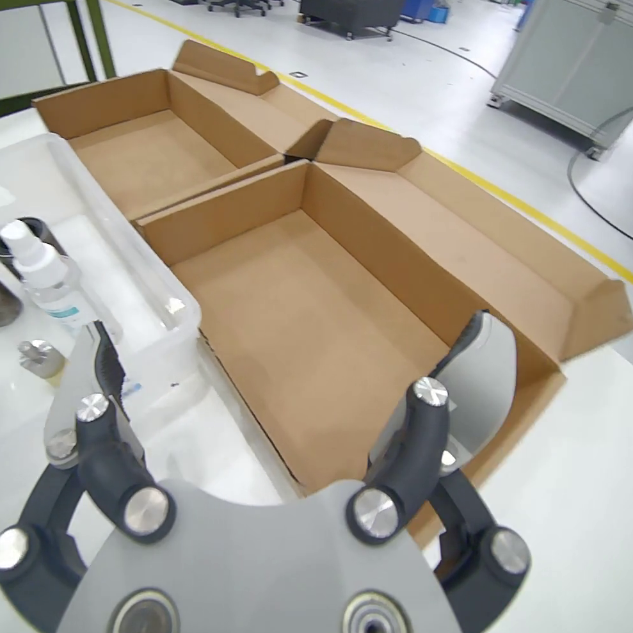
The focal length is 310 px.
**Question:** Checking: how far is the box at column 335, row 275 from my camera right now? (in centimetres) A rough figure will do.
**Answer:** 36cm.

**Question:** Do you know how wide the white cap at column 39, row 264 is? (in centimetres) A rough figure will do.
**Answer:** 3cm.

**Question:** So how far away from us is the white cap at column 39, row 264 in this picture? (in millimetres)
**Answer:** 203mm.

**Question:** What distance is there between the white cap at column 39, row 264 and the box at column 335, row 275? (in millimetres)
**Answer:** 275mm.

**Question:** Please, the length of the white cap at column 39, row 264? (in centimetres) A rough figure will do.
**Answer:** 5cm.

